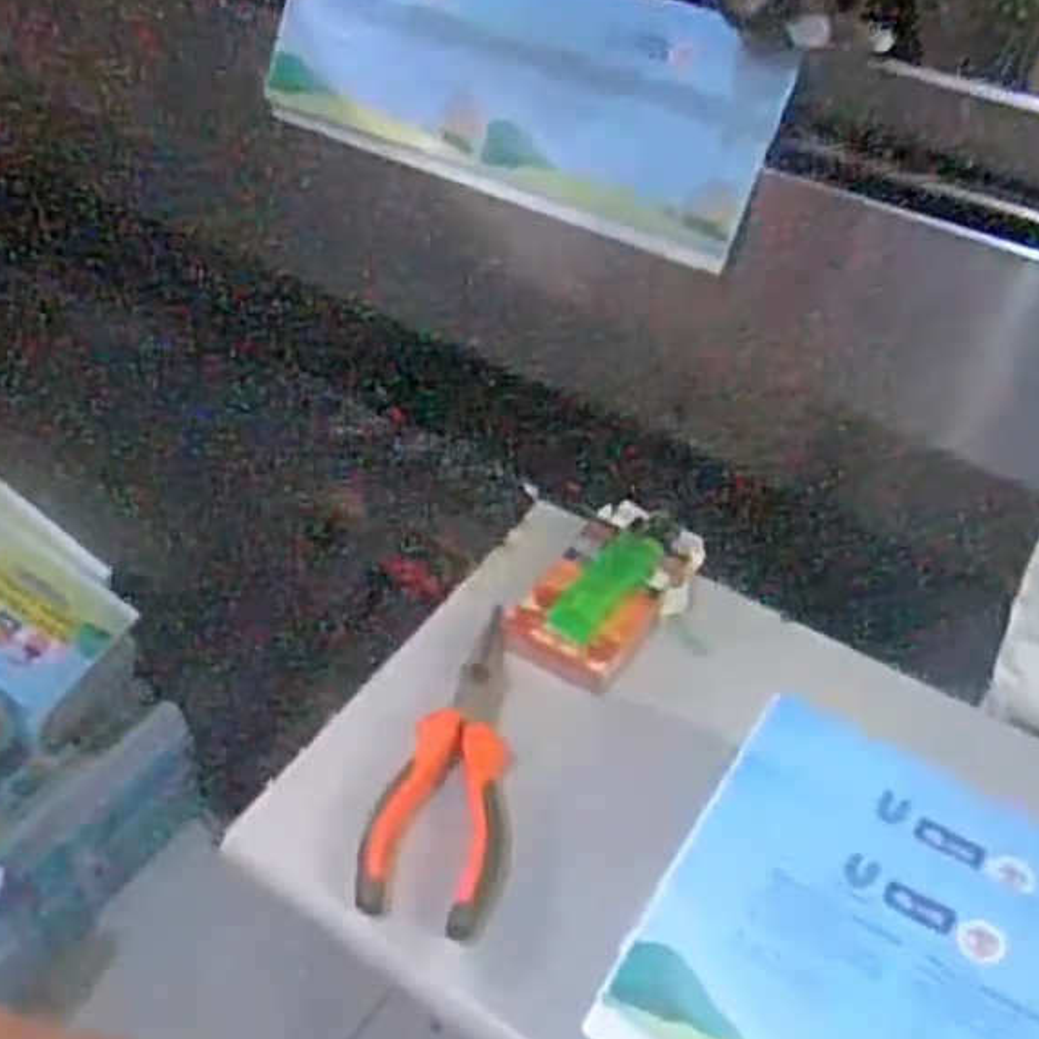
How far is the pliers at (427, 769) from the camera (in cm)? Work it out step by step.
Opposite edges: (502, 611), (457, 941)
Physical size across the view ≈ 14.0 cm
Apparent size = √((502 - 457)² + (941 - 611)²) = 333 px
Focal length ≈ 1230 px
Distance = focal length · physical size / apparent size = 1230 · 14.0 / 333 = 51.7 cm
